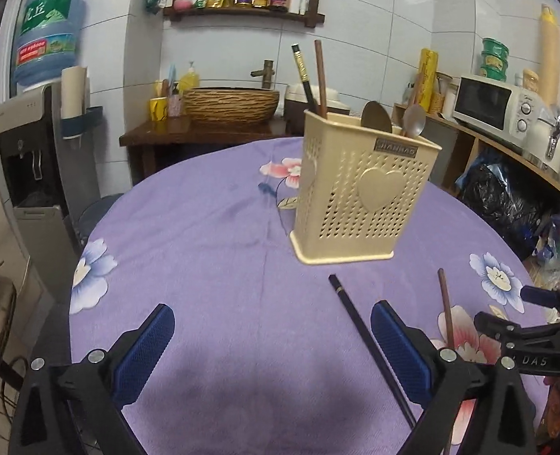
Query: Judge whether point [385, 396] lies more than 70 millimeters away from the camera. Return a boolean.
Result: True
Query: At which pixel can you see a brown chopstick, and how far away, in millimeters?
Result: [446, 314], 218 millimeters
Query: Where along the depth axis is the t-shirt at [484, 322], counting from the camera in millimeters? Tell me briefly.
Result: The camera can't see the t-shirt from here.
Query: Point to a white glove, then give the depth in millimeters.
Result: I can't spot any white glove.
Query: So how far away from us is the black chopstick at [356, 318] in this picture in millimeters? Answer in a sentence.
Result: The camera sees the black chopstick at [356, 318] at a depth of 212 millimeters.
Query: Camera-to-purple flowered cloth at [212, 254] range in millimeters? Answer in a sentence.
Result: Measured from the camera, the purple flowered cloth at [212, 254] is 261 millimeters away.
Query: Depth reading at point [307, 195] in millimeters? Tell me briefly.
Result: In camera coordinates, point [307, 195] has a depth of 244 millimeters.
Query: dist point [76, 164] to the basket-style sink at [232, 104] in millimeters? Answer in a sentence.
Result: The distance separating point [76, 164] and the basket-style sink at [232, 104] is roughly 603 millimeters.
